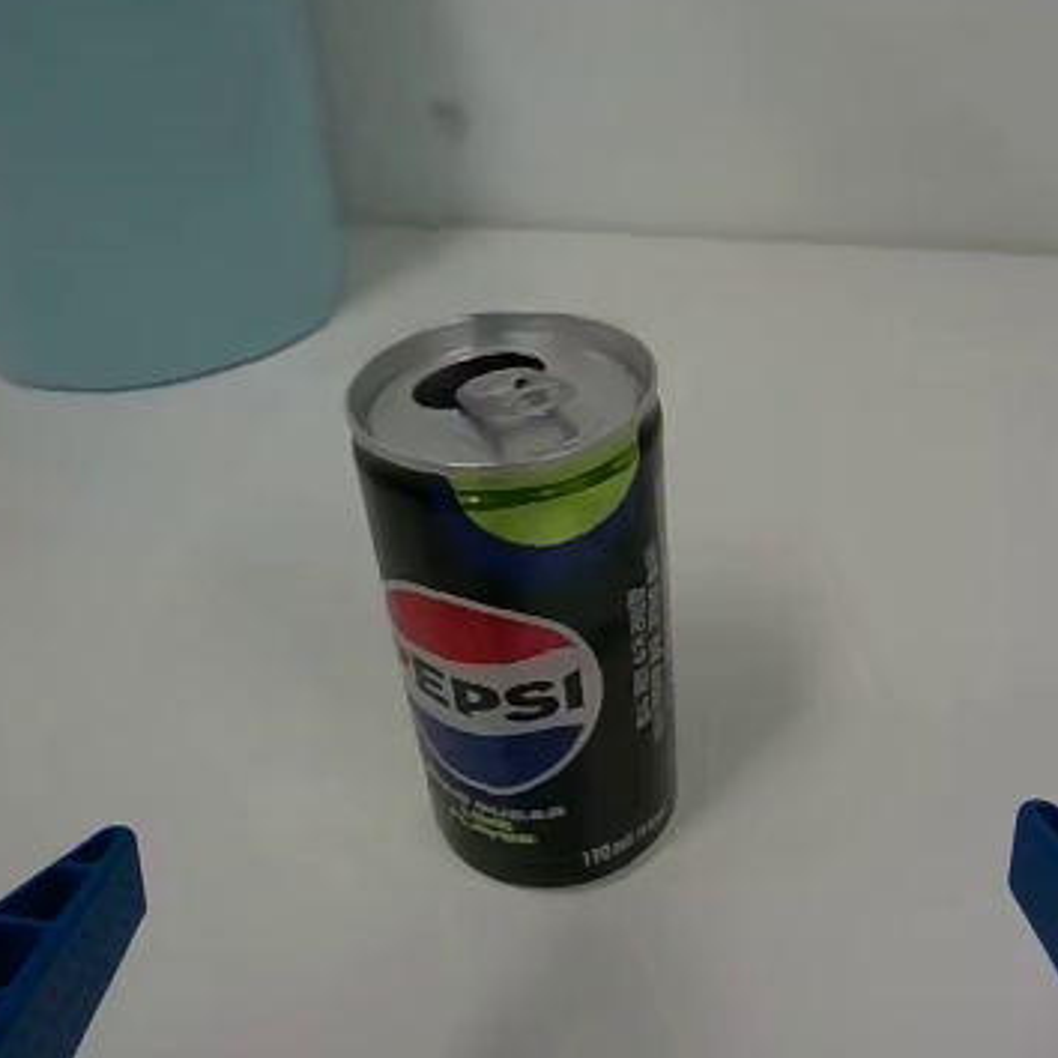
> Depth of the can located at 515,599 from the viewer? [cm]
approximately 19.2 centimeters
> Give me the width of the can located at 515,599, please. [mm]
approximately 49 millimeters
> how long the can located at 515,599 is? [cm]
approximately 11.2 centimeters
